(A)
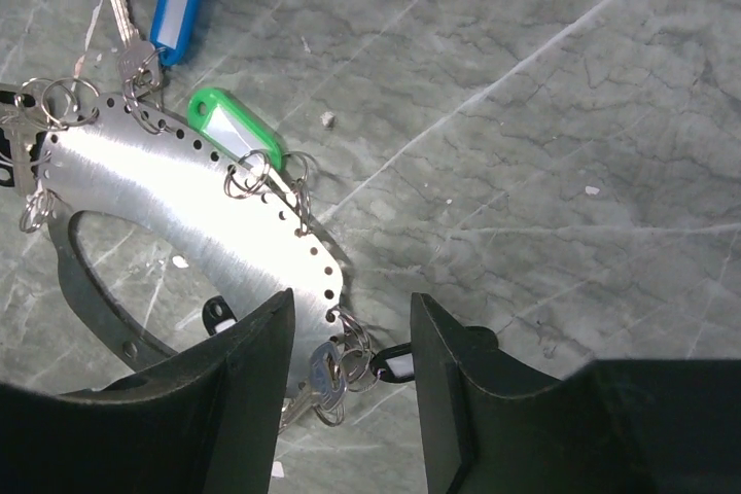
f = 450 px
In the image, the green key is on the left.
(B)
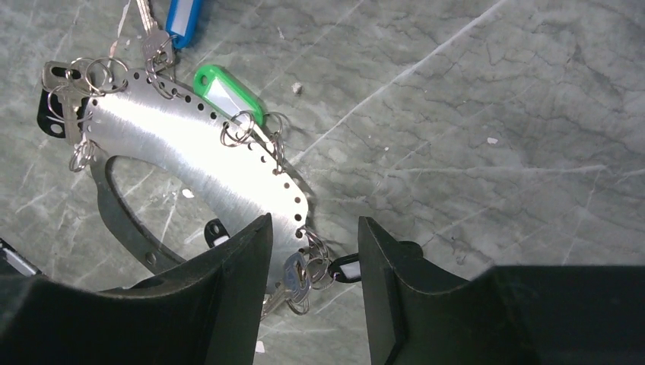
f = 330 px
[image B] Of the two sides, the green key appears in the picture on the left.
